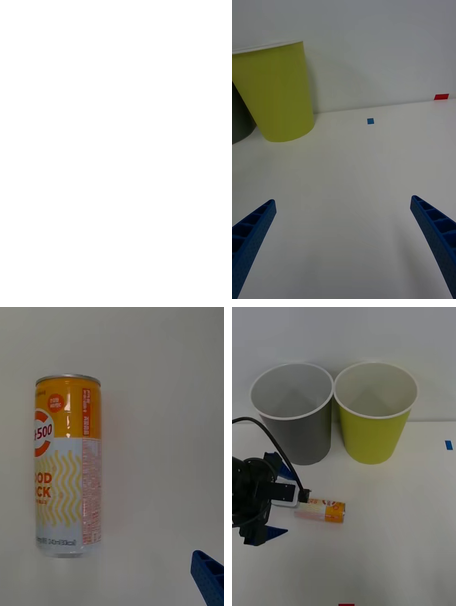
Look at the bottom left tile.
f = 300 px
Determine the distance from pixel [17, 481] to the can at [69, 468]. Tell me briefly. About 0.084m.
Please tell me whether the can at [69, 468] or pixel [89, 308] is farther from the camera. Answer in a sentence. Pixel [89, 308] is further away.
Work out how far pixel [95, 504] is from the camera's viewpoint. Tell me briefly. Approximately 0.226m.
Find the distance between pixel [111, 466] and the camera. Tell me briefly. 0.262m or so.
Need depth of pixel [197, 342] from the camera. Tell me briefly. Maybe 0.252m.
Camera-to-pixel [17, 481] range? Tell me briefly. Around 0.275m.
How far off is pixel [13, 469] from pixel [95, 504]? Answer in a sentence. It comes to 0.097m.
